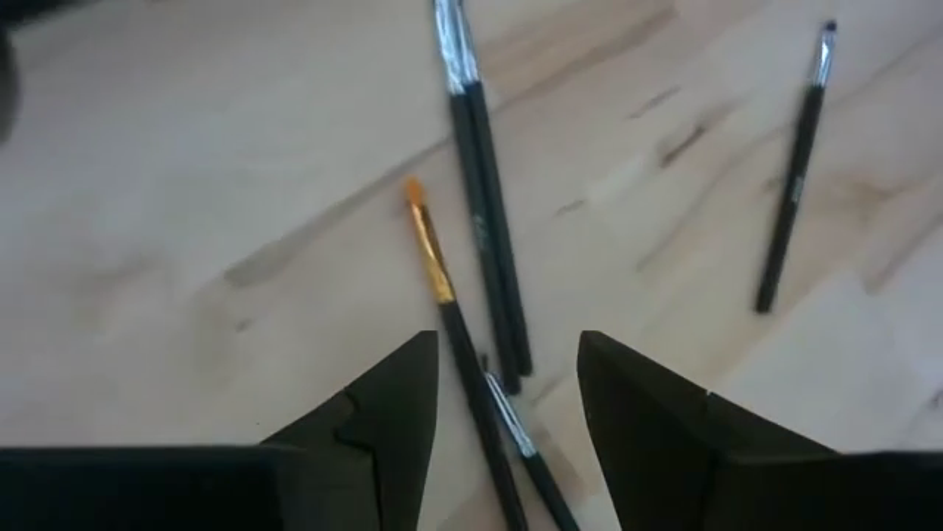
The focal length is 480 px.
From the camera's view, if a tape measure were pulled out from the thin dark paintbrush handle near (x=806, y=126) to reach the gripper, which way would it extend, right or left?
left

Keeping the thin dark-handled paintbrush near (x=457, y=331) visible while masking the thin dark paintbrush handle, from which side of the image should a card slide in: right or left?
right

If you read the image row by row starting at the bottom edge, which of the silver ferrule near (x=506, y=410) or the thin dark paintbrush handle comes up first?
the silver ferrule

